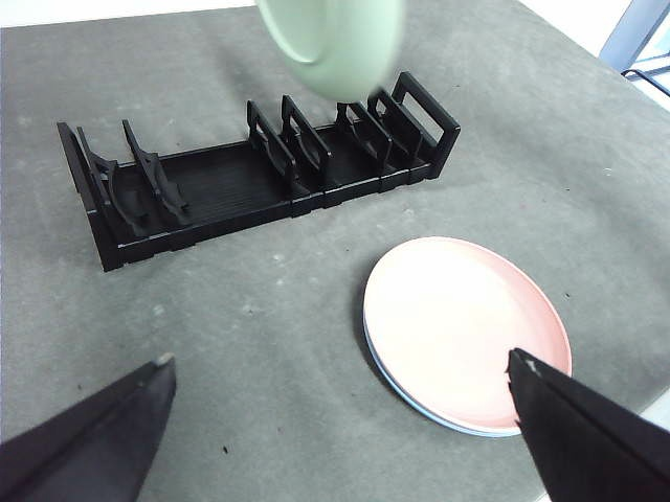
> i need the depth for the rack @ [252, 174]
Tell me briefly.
The rack @ [252, 174] sits about 54.1 centimetres away.
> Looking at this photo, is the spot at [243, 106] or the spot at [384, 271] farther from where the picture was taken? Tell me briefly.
I'd go with the spot at [243, 106].
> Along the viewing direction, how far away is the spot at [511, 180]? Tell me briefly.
Somewhere near 64.2 centimetres.
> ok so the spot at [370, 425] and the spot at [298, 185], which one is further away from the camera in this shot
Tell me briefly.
The more distant is the spot at [298, 185].
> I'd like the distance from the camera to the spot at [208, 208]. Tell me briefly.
It's about 49.8 centimetres away.
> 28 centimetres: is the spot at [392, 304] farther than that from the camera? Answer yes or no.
yes
